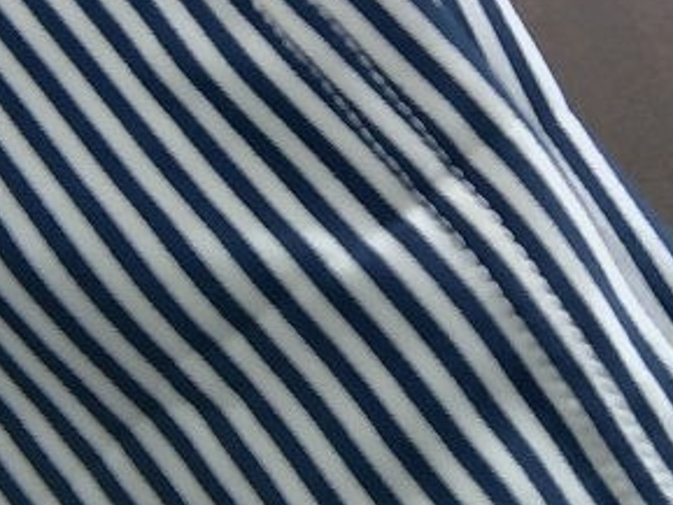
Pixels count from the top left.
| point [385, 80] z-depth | 15.6 cm. |
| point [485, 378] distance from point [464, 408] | 0.5 cm. |
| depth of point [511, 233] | 15.0 cm. |
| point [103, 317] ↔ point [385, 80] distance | 5.2 cm. |
